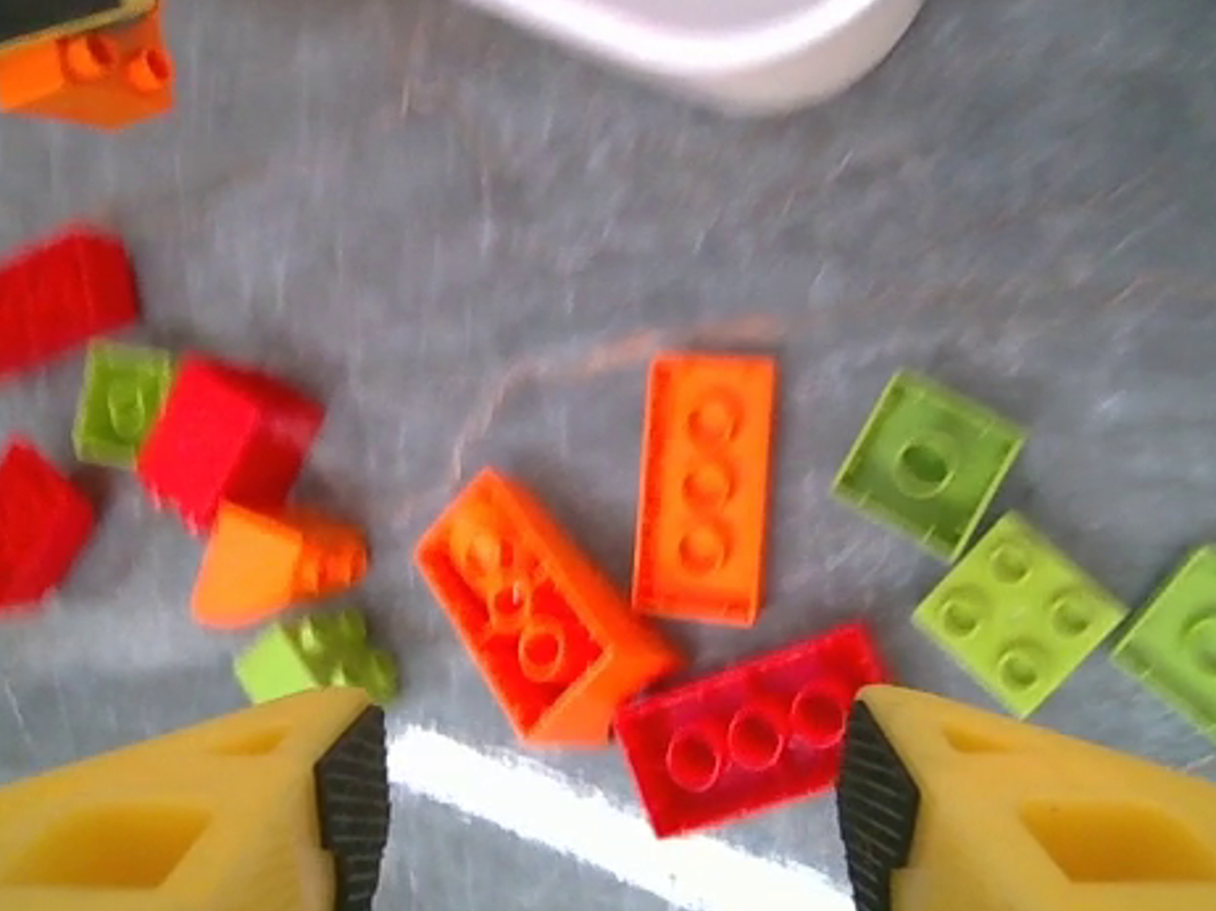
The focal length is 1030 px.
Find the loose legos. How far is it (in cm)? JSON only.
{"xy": [704, 485], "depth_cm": 26.1}
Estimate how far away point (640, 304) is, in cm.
28.3
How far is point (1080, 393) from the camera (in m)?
0.24
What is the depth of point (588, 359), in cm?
28.6
